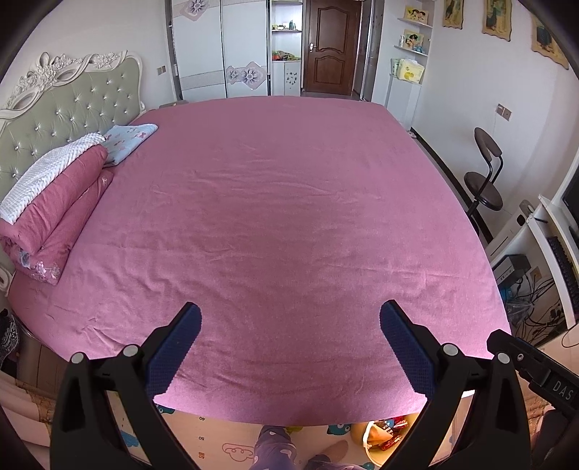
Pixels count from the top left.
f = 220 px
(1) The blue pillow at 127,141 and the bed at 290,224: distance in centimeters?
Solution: Around 118.9 cm.
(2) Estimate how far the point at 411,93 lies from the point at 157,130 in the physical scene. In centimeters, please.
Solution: Around 280.3 cm, point to point.
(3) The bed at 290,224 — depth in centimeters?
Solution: It's about 63.2 cm away.
